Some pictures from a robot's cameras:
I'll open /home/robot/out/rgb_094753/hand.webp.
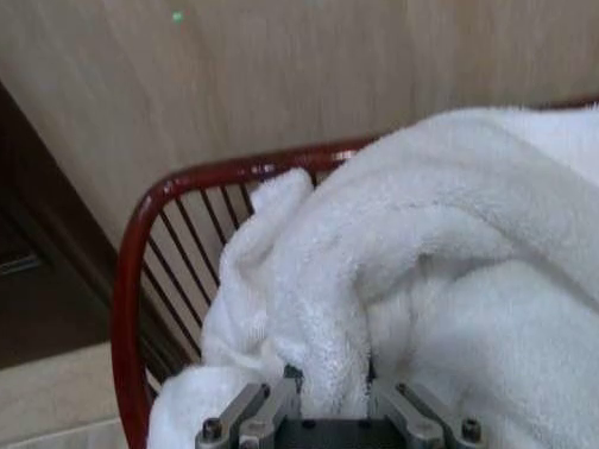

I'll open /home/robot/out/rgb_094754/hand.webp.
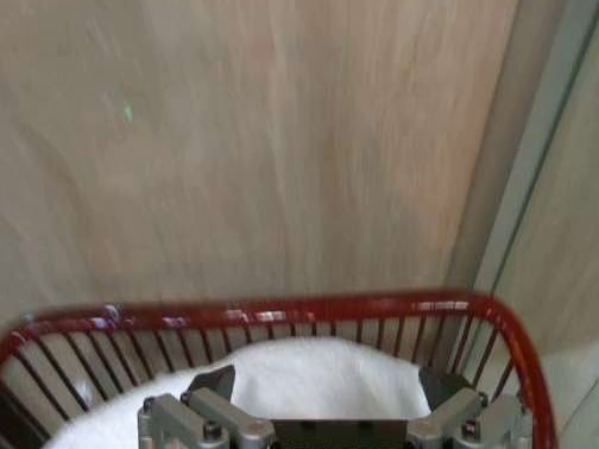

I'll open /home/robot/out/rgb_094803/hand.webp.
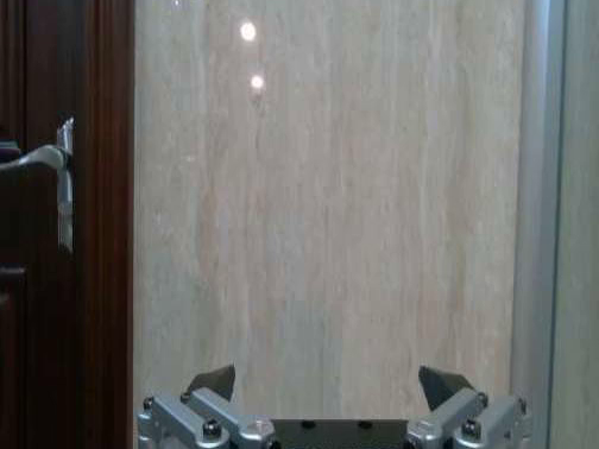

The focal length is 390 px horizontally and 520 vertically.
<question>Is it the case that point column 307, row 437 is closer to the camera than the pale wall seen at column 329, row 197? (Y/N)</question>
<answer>Y</answer>
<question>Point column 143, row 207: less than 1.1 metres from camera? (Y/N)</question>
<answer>Y</answer>
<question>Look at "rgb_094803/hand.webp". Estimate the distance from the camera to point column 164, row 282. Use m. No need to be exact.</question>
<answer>Approx. 0.49 metres</answer>
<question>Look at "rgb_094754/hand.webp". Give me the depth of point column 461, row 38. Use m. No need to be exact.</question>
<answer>Approx. 0.29 metres</answer>
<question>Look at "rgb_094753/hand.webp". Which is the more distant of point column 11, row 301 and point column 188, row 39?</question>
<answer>Point column 11, row 301</answer>
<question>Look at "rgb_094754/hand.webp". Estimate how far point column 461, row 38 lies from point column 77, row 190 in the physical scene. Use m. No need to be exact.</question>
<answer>Approx. 0.31 metres</answer>
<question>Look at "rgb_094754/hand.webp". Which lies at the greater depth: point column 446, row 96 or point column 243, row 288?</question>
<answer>Point column 243, row 288</answer>
